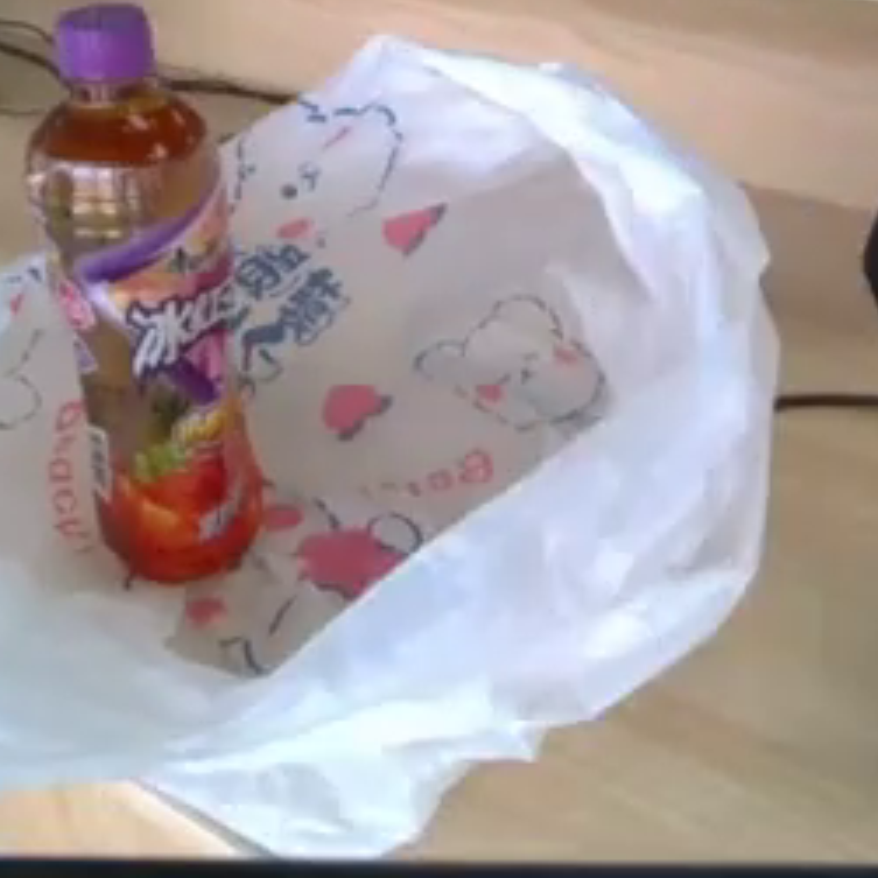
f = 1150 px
How wide do my fingers need to spread to hold the bottle located at [124, 159]? Report lengths in mm.
around 57 millimeters

Let me know the length of the bottle located at [124, 159]. Report lengths in mm.
around 201 millimeters

whats closer to the camera the bag or the bottle located at [124, 159]
the bottle

Please compute the straight-line distance between the bottle located at [124, 159] and the bag located at [505, 344]. Report lengths in mm.
around 193 millimeters

